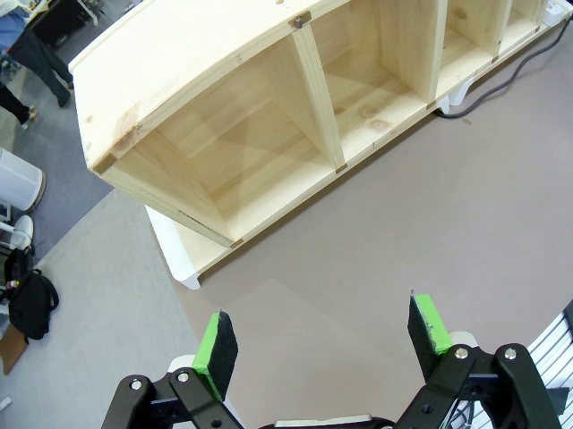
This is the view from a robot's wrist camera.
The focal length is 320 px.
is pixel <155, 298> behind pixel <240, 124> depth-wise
yep
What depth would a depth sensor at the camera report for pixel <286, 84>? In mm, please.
375 mm
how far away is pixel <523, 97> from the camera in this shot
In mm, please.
481 mm
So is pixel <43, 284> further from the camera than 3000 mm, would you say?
nope
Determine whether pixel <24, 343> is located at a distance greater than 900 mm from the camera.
yep
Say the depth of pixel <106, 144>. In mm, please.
223 mm
